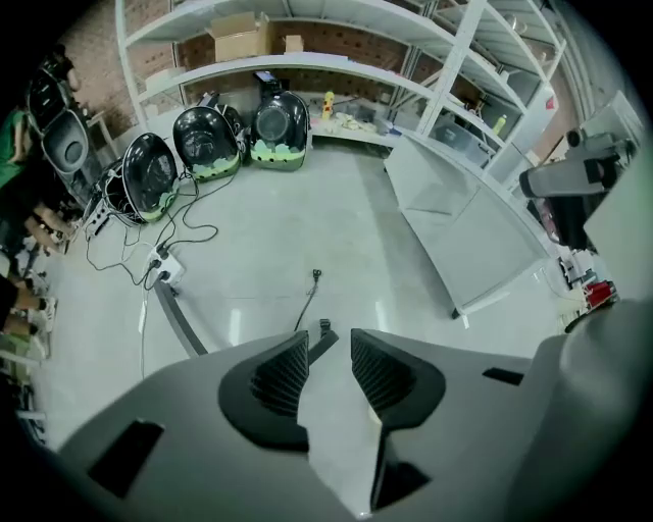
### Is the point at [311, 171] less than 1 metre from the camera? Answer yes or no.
yes

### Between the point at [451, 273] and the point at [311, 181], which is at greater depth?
point at [311, 181]

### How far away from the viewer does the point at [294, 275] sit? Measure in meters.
0.515

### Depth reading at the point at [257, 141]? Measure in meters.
0.633

